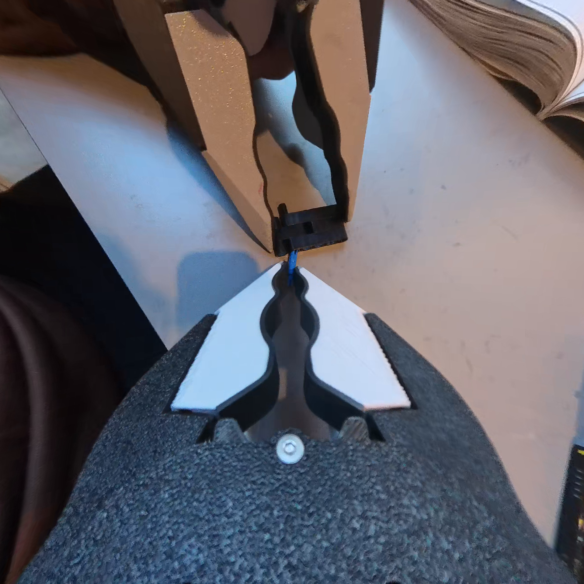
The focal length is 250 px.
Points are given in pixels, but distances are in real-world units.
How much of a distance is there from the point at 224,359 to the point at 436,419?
6.0 centimetres

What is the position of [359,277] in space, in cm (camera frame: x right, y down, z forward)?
(4.4, -0.9, 15.8)

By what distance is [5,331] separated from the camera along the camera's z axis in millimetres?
152

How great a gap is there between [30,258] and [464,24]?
16.22 inches

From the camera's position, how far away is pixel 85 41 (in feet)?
0.52

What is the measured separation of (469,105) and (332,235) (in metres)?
0.16

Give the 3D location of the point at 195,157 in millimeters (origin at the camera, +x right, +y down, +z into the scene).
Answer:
(-64, -89, 162)

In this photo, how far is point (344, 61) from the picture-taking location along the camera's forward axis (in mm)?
106

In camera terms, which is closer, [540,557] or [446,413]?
[540,557]

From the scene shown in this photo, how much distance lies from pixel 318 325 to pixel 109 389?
20.3 centimetres

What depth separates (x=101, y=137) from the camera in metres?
0.16

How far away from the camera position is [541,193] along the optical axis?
0.589 feet

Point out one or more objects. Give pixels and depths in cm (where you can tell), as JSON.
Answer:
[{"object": "thin blue pin", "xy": [291, 264]}, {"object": "open booklet", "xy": [505, 47], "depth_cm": 17.7}]

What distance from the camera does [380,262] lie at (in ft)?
0.53

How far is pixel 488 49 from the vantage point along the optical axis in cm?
18.4

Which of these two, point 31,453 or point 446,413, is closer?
point 446,413

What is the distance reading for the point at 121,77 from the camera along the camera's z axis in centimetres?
16.6

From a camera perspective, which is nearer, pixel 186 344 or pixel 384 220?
pixel 186 344
